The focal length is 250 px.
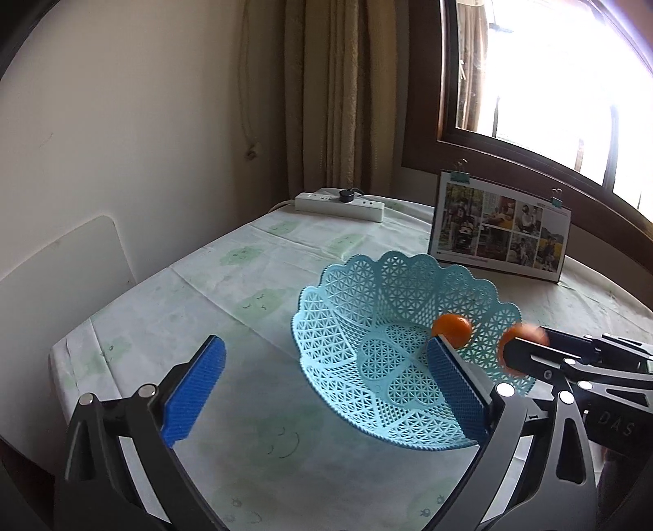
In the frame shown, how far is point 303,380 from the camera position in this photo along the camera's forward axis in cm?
20.0

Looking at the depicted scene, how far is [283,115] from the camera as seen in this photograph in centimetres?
75.4

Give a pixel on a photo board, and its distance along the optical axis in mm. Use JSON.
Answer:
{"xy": [499, 230], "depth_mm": 336}

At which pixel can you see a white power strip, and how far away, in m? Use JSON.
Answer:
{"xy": [338, 204], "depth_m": 0.499}

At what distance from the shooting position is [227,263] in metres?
0.351

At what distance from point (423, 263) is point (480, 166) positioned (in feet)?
2.047

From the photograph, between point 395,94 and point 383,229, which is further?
point 395,94

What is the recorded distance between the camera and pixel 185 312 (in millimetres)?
260

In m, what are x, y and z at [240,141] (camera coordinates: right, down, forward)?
(-0.260, -0.389, 0.678)

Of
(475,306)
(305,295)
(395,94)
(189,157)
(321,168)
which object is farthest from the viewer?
(321,168)

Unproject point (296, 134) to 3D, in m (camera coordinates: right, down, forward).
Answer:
(-0.093, -0.441, 0.751)

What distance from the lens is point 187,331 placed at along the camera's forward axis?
0.237m

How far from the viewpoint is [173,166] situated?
1.750ft

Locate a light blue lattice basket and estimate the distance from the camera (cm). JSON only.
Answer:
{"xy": [326, 311], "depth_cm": 23.2}

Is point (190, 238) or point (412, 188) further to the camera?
point (412, 188)

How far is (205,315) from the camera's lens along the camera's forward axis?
0.260 m

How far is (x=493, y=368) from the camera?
17.8cm

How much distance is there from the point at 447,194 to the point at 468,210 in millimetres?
44

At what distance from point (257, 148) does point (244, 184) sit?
126 millimetres

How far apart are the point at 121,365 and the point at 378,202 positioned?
518 mm
